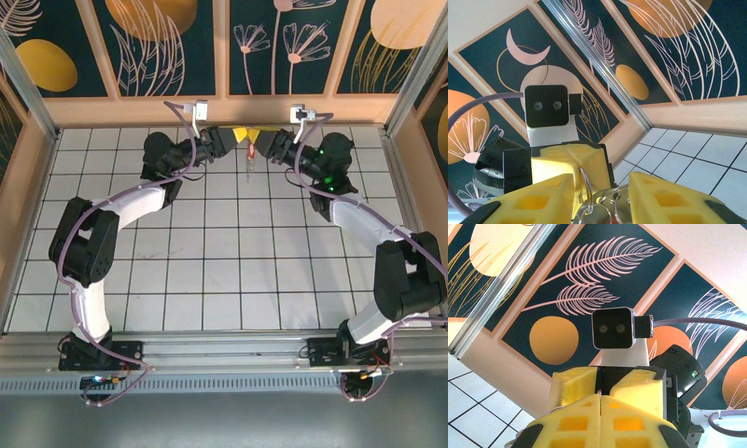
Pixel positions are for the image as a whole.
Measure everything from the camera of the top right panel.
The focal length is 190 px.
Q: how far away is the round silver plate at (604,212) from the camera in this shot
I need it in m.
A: Approximately 0.107 m
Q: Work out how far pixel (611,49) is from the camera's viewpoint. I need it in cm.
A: Approximately 70.0 cm
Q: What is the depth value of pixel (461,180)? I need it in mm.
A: Approximately 651 mm
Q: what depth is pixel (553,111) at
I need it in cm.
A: Approximately 18.3 cm
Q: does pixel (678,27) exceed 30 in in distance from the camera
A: No
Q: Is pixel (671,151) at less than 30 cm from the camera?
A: No
